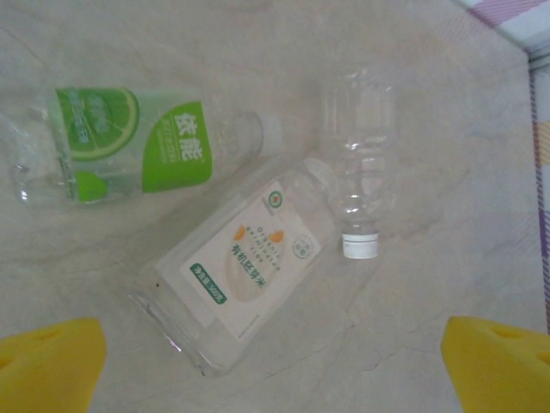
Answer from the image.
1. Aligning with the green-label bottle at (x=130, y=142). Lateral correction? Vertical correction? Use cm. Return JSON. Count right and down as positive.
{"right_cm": -7.1, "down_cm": -2.7}
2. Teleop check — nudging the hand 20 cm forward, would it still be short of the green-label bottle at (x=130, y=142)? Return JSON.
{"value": false}
